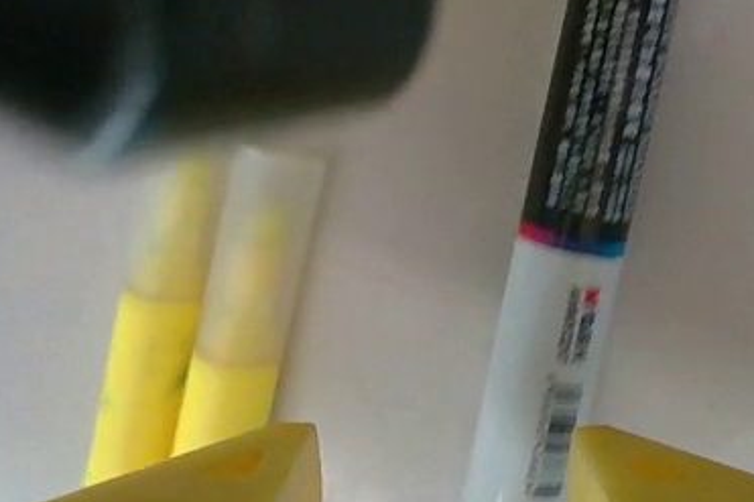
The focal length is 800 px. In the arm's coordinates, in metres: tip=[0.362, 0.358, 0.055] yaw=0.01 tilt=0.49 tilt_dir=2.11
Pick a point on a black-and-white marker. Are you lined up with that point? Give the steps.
Black-and-white marker: pixel (578, 238)
Spot straight below the gripper: (482, 405)
Error right in the picture: about 0.013 m
Error up in the picture: about 0.025 m
Picture right, in the arm's axes = (cos(yaw), sin(yaw)) = (cos(0.01), sin(0.01)) = (1.000, 0.010)
Picture up, in the arm's axes = (-sin(yaw), cos(yaw)) = (-0.010, 1.000)
Move = error right * picture right + error up * picture up = 0.013 * (1.000, 0.010) + 0.025 * (-0.010, 1.000) = (0.013, 0.025) m
New position = tip + move = (0.362, 0.358) + (0.013, 0.025) = (0.375, 0.383) m
Length of the move = sqrt(0.013^2 + 0.025^2) = 0.028 m
Lined up (within 0.02 m)? 0.028 >= 0.02, so no
